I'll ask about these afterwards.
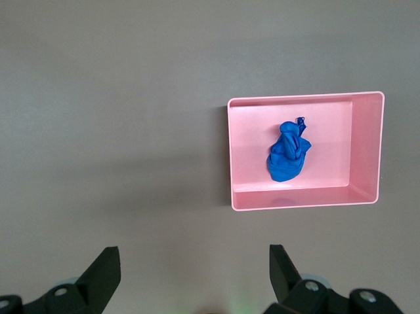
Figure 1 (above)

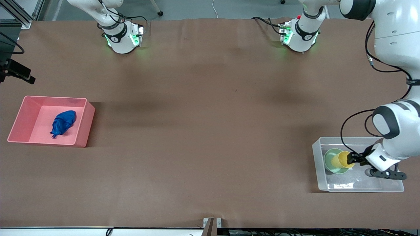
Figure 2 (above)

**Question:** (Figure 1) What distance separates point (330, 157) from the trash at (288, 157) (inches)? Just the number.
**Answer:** 5.0

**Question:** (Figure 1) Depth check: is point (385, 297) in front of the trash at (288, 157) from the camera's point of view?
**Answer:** Yes.

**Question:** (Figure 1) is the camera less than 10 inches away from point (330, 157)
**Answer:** No.

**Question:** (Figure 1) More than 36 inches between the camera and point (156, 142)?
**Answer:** No.

